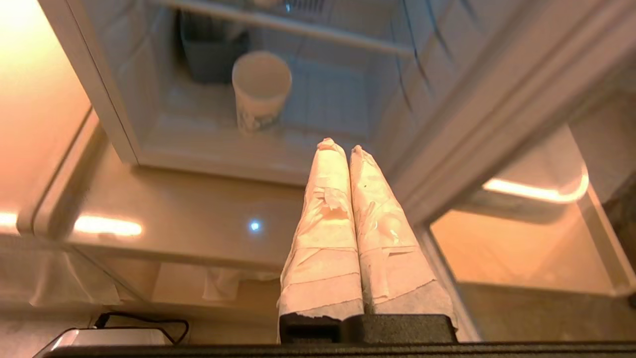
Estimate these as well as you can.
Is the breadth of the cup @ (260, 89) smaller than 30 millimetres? No
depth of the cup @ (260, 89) Close to 38.4 centimetres.
